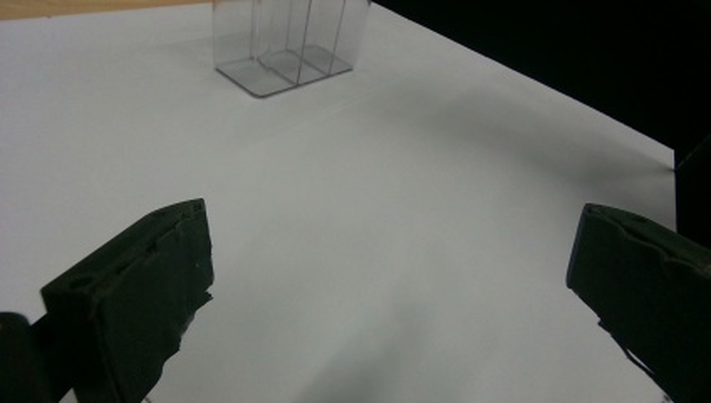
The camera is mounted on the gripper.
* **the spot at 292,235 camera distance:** 0.198 m
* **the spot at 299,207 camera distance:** 0.214 m
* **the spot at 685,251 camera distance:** 0.063 m
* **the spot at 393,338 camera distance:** 0.170 m
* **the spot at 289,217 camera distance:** 0.207 m
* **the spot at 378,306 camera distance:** 0.180 m
